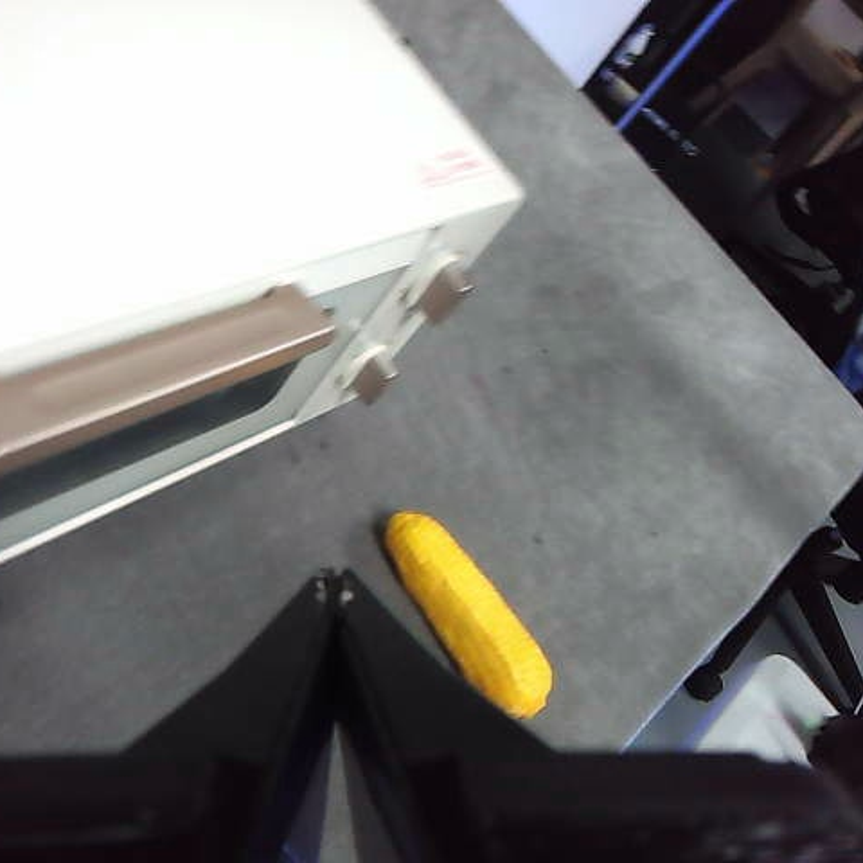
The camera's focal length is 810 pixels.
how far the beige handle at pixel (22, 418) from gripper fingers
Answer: Close to 14.3 cm.
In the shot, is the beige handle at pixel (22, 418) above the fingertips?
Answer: Yes.
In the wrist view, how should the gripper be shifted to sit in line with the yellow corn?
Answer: Move the gripper 8.7 cm to the right and 19.9 cm down.
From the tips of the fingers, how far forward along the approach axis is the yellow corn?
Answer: The yellow corn: 27.6 cm.
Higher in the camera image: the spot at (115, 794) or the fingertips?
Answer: In the camera image, the fingertips appear higher than the spot at (115, 794).
